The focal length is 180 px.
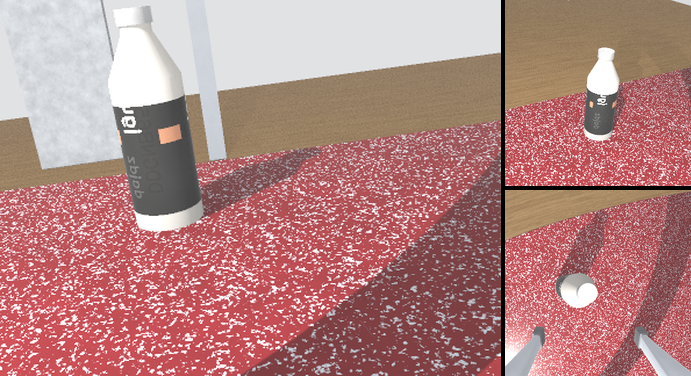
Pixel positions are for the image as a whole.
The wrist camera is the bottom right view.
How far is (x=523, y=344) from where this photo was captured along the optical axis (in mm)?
406

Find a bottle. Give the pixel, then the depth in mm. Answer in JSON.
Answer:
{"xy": [571, 288], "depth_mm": 289}

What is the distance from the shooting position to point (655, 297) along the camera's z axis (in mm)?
527

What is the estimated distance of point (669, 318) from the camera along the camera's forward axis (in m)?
0.549

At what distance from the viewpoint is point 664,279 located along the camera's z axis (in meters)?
0.538

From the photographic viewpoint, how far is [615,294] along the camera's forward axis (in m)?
0.482

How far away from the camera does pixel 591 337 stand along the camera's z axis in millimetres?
464

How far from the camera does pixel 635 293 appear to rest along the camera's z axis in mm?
503

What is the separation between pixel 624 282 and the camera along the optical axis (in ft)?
1.611
